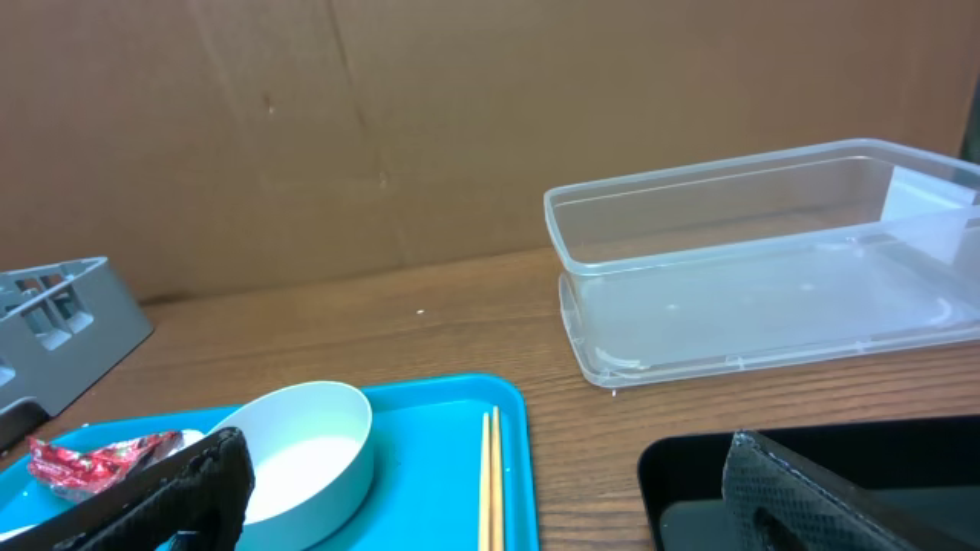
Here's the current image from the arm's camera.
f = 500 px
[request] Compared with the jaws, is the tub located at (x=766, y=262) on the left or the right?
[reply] Right
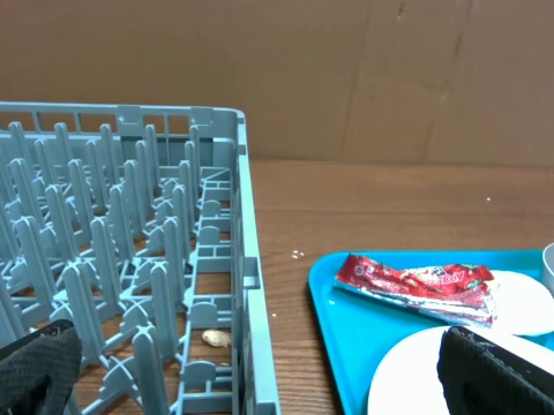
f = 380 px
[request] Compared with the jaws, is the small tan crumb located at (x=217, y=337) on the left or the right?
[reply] Left
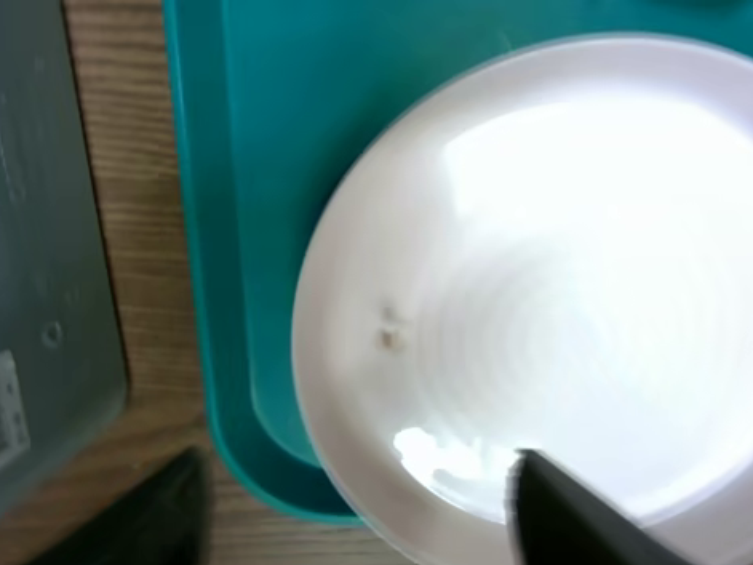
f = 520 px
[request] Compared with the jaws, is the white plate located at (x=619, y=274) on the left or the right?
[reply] Right
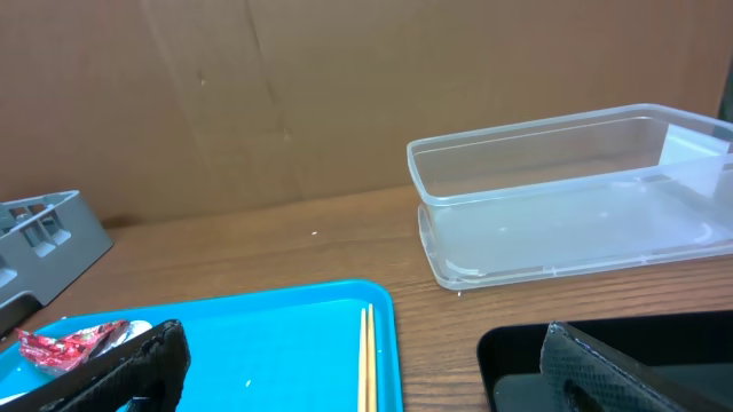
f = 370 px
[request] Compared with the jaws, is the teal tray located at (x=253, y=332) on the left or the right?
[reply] Left
